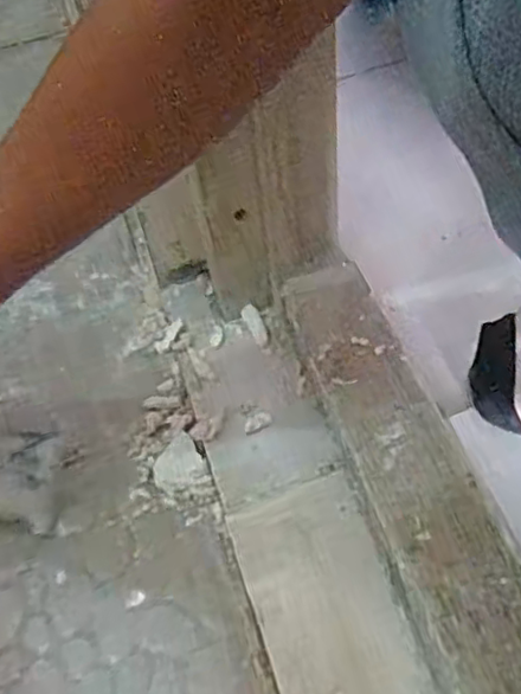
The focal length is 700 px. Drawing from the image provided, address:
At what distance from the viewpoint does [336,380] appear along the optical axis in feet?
1.591

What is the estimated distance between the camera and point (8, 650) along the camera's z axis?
0.477 meters

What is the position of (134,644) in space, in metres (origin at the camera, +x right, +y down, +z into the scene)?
(-0.075, 0.171, 0.475)

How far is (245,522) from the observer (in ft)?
1.606

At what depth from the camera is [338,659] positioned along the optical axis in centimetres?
44.5

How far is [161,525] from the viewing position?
0.507 metres

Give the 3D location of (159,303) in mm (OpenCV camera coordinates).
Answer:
(-85, -41, 602)

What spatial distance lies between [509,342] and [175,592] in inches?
11.22

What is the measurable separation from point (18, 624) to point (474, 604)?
27.5 cm

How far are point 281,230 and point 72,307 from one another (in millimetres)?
214

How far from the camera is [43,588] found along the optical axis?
19.41 inches

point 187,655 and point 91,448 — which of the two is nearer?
point 187,655

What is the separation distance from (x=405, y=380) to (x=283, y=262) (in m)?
0.124

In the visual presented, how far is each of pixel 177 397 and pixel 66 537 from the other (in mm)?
117

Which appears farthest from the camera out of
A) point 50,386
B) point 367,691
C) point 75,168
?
point 50,386

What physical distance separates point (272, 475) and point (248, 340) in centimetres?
10.9

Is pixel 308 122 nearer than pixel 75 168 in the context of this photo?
No

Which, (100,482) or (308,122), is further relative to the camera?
(100,482)

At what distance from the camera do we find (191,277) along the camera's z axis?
59.8 cm

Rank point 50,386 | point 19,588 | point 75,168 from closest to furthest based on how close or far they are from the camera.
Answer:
point 75,168 < point 19,588 < point 50,386

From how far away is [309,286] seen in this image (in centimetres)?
52.4

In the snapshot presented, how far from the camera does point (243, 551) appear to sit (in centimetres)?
48.0

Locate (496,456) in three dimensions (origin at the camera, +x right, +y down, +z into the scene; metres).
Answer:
(0.160, 0.069, 0.493)
